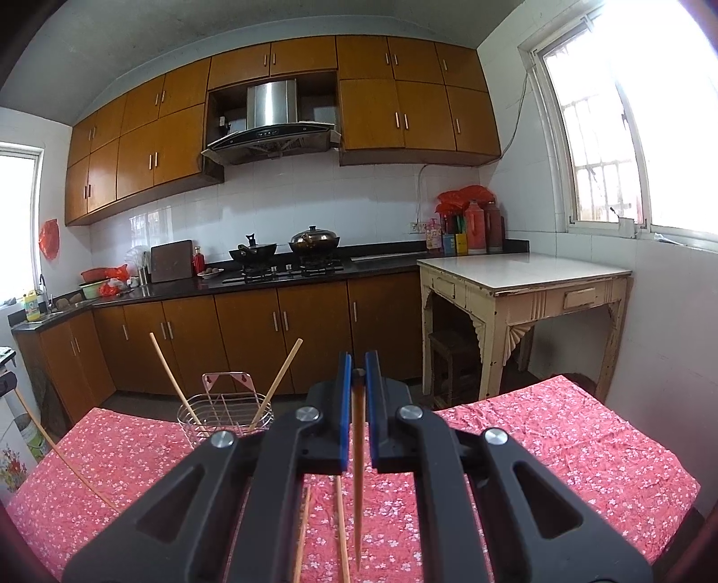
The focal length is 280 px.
Q: How far is the cream side table at pixel 525,287 from me, looking through this camera, in m?
A: 0.69 m
Q: Range to pixel 184,245, in m?
A: 1.79 m
Q: Please estimate how far pixel 184,245 lies from the cream side table at pixel 525,287. I need it in m.
A: 2.15 m
Q: how far away is pixel 282,404 from the camera in this shot
I need it in m.
A: 1.53 m
Q: Can you tell me which is farther away, pixel 441,283 or pixel 443,124?
A: pixel 443,124
